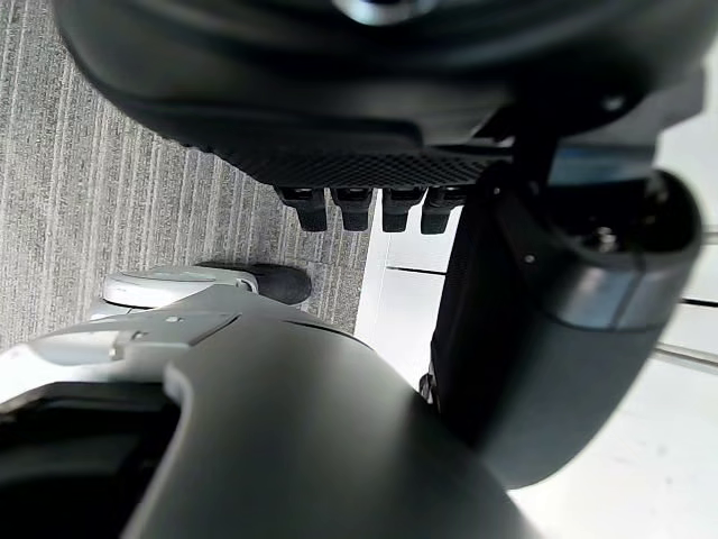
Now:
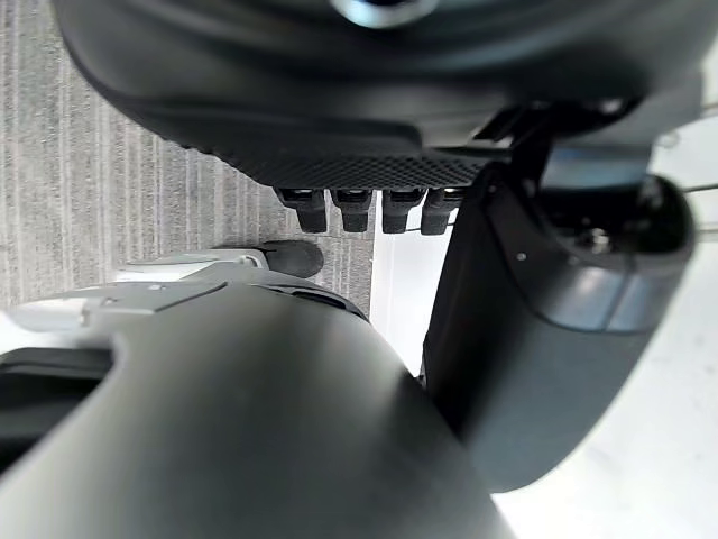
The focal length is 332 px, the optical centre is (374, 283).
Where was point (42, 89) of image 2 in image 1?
[43, 88]
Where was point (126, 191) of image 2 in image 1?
[118, 198]
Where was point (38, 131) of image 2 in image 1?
[34, 130]
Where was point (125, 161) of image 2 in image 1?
[120, 168]
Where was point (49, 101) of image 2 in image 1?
[49, 102]
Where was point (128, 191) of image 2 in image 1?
[120, 199]
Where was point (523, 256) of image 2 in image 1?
on the gripper
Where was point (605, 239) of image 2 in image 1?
on the gripper
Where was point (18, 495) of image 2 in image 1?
out of view
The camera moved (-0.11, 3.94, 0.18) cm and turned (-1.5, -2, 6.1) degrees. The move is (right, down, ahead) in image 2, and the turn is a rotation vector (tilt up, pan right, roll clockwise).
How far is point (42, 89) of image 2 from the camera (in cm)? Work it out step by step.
In image 1: (43, 88)
Lens distortion: too large to triangulate
Estimated depth ≈ 43.8 cm
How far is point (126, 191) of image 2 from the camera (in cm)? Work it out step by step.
In image 1: (118, 198)
Lens distortion: small
With the camera's turn undone = (118, 198) rotated by (1.5, 2, -6.1) degrees = (127, 218)
Shift in y = 218 − 191 = 27 px
Pixels from centre = 218 − 283 = -65 px
Depth = (focal length × move down − pixels from centre × move ahead) / shift = (332 × 3.94 − (-65) × 0.18) / 27 = (1308.08 − (-11.7)) / 27 = 1319.78 / 27 = 48.9 cm
